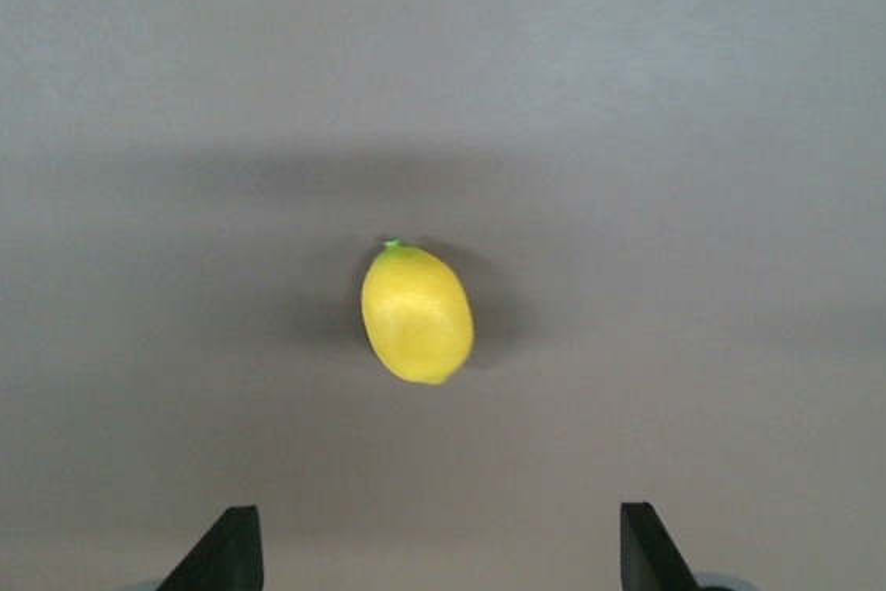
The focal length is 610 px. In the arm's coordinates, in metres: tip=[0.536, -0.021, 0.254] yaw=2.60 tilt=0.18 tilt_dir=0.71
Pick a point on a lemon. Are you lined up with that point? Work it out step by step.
Lemon: pixel (417, 312)
Going straight down, the gripper lands at: (483, 271)
Offset right in the image ≈ -0.035 m
Offset up in the image ≈ -0.008 m
Image right, in the arm's axes = (cos(yaw), sin(yaw)) = (cos(2.60), sin(2.60)) = (-0.857, 0.516)
Image up, in the arm's axes = (-sin(yaw), cos(yaw)) = (-0.516, -0.857)
Move = offset right · image right + offset up · image up = -0.035 · (-0.857, 0.516) + (-0.008) · (-0.516, -0.857) = (0.034, -0.011) m
Goal = tip + move = (0.536, -0.021) + (0.034, -0.011) = (0.570, -0.032) m
Length of the move = √(0.034² + (-0.011)²) = 0.036 m
Lined up (within 0.02 m)? 0.036 ≥ 0.02, so no
